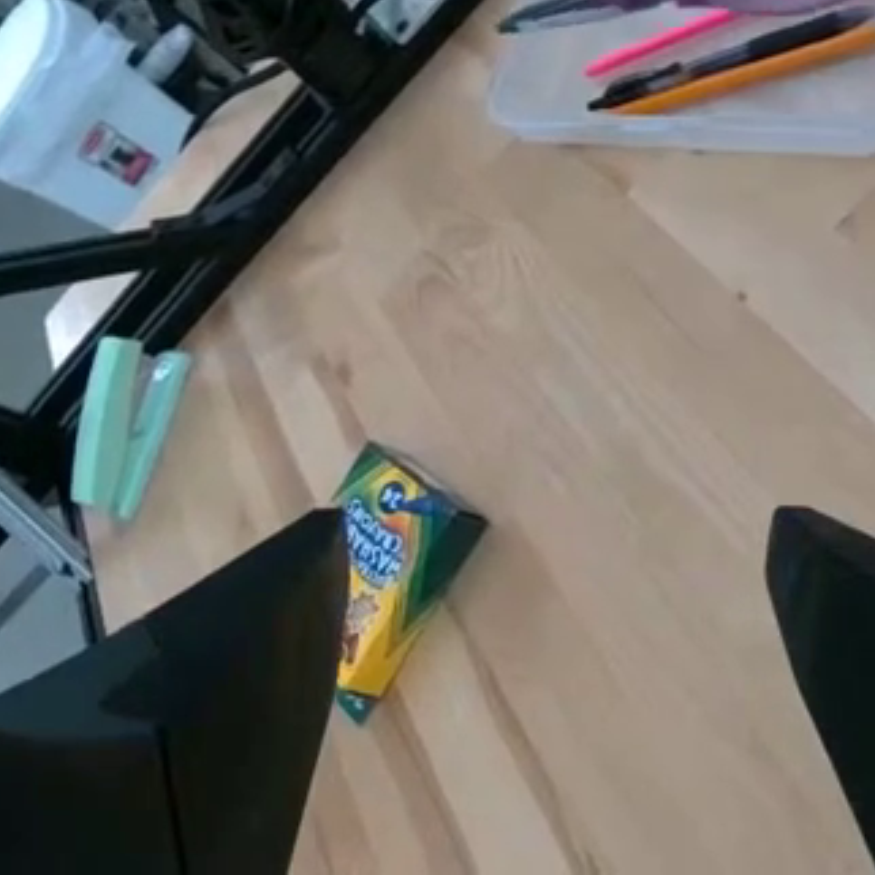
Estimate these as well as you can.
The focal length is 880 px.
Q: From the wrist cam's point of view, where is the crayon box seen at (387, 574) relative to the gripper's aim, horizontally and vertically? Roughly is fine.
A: Left 49 millimeters, down 165 millimeters.
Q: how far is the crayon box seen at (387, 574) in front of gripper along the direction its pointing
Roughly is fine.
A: 252 millimeters.
